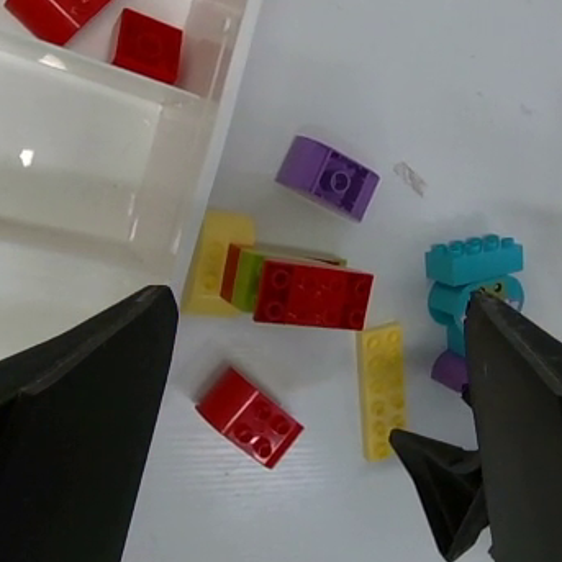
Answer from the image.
max dimension of the small red brick at (x=249, y=416) - 0.060 meters.
the small red brick at (x=249, y=416) aperture needed - 0.032 meters.
Euclidean the small red brick at (x=249, y=416)–the purple brick at (x=326, y=176) - 0.148 meters.
